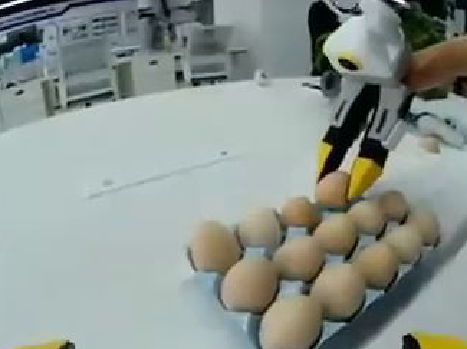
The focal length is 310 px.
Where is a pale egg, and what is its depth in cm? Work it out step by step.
Location: (299, 259)
Opposite edges: (281, 277), (317, 241)
Apparent size = √((317 − 281)² + (277 − 241)²) = 51 px
Actual size ≈ 4.2 cm
Distance = focal length × actual size ÷ apparent size = 310 × 4.2 ÷ 51 = 25.5 cm
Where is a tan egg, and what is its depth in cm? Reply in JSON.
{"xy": [292, 323], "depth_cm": 18.5}
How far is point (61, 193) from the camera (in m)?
0.420
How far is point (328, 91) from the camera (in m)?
0.884
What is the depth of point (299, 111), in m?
0.766
